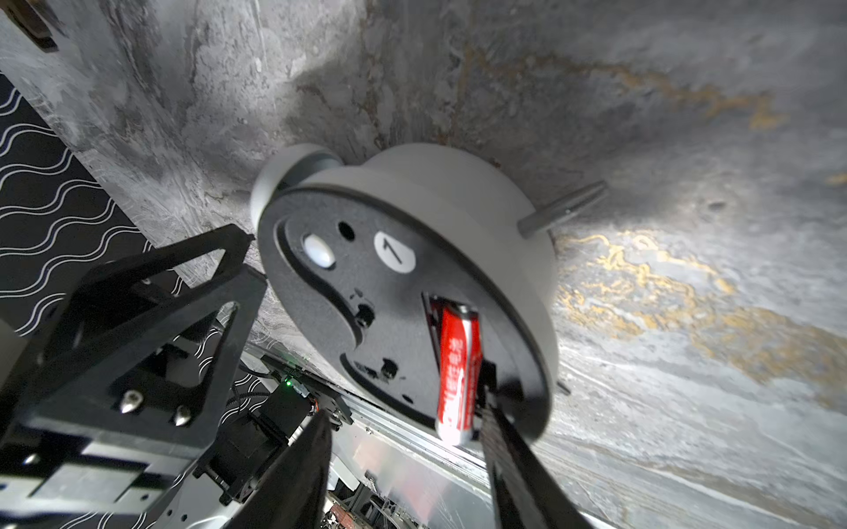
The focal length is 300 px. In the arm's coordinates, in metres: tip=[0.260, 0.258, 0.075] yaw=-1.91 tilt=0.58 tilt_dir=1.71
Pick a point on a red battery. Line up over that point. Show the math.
Red battery: pixel (455, 366)
Going straight down, the gripper lands at: (433, 388)
Offset right in the image ≈ 0.005 m
Offset up in the image ≈ 0.016 m
Image right, in the arm's axes = (cos(yaw), sin(yaw)) = (cos(-1.91), sin(-1.91)) = (-0.333, -0.943)
Image up, in the arm's axes = (-sin(yaw), cos(yaw)) = (0.943, -0.333)
Move = offset right × image right + offset up × image up = 0.005 × (-0.333, -0.943) + 0.016 × (0.943, -0.333) = (0.013, -0.010) m
Goal = tip + move = (0.260, 0.258) + (0.013, -0.010) = (0.273, 0.248) m
Distance to move = √(0.013² + (-0.010)²) = 0.016 m
Already lined up (within 0.02 m)? 0.016 < 0.02, so yes
